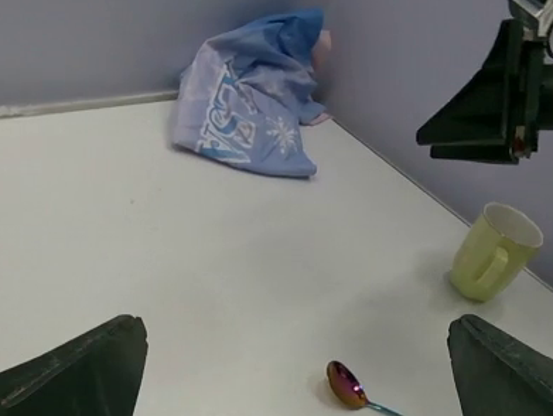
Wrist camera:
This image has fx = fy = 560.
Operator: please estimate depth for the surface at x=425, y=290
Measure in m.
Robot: About 0.684 m.
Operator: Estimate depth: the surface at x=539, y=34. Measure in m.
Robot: 0.473 m from the camera.
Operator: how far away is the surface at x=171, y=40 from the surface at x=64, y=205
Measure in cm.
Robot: That's roughly 35.0 cm.
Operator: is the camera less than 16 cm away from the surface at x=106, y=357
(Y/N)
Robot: Y
